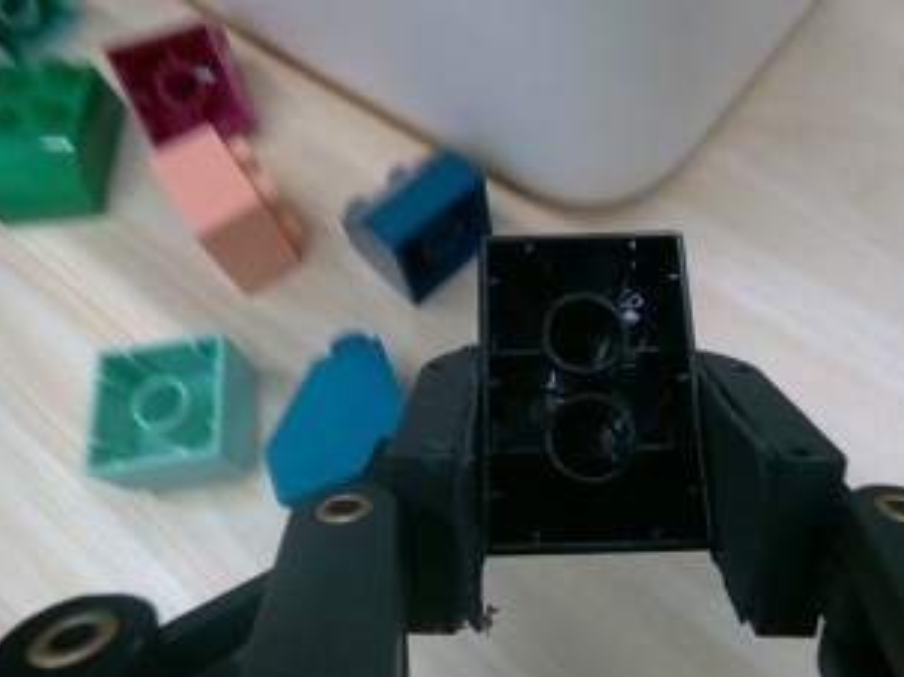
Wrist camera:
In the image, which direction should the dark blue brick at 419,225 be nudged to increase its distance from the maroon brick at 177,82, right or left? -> right
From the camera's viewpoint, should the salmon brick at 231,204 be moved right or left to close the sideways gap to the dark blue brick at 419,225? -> right
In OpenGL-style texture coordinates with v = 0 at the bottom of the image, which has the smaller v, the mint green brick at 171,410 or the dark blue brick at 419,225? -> the mint green brick
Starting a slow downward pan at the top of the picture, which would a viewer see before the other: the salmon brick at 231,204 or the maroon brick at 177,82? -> the maroon brick
